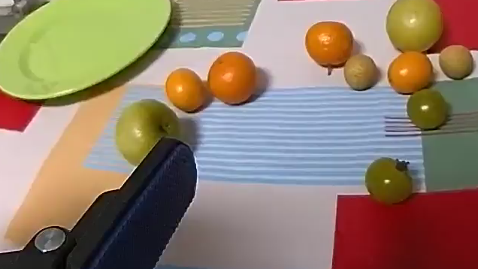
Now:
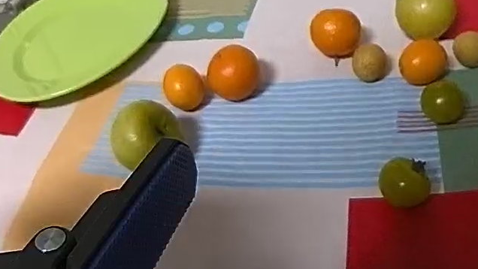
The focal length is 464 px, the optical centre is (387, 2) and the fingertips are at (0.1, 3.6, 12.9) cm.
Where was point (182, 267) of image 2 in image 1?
[179, 255]
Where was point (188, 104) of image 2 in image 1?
[189, 105]
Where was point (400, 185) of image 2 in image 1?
[385, 183]
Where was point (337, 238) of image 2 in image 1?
[325, 231]
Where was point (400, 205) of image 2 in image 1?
[385, 202]
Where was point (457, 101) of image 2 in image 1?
[441, 109]
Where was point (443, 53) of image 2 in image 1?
[429, 65]
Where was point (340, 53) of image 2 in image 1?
[333, 63]
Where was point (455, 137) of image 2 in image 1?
[438, 141]
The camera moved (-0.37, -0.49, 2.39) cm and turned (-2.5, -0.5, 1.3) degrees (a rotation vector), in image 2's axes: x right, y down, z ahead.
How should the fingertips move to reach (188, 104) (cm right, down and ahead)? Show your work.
In image 1: (189, 105)
Lens distortion: too large to triangulate
Estimated depth ≈ 30.8 cm
Right of the camera ≈ -14.4 cm
Down from the camera ≈ 7.3 cm
Offset = (right, down, depth) - fingertips = (-14.4, 7.3, 30.8) - (0.1, 3.6, 12.9) = (-14.5, 3.7, 17.9) cm
If I closed now, would that point be between the fingertips? no
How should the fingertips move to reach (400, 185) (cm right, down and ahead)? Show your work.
In image 1: (385, 183)
Lens distortion: significant, but it mostly cancels in the depth
Without the rotation = (385, 183) rotated by (2.5, 0.5, -1.3) degrees = (393, 160)
Shift in y = 160 - 185 = -25 px
Pixels from centre = 160 - 2 = 158 px
Depth = (focal length · move down - pixels from centre · move ahead) / shift = (464 · (-0.49) - 158 · 2.39) / (-25) = (-227.36 - 377.62) / (-25) = -604.98 / (-25) = 24.2 cm
Right of the camera ≈ 0.7 cm
Down from the camera ≈ 10.1 cm
Offset = (right, down, depth) - fingertips = (0.7, 10.1, 24.2) - (0.1, 3.6, 12.9) = (0.6, 6.5, 11.3) cm
If I closed now, would that point be between the fingertips? no
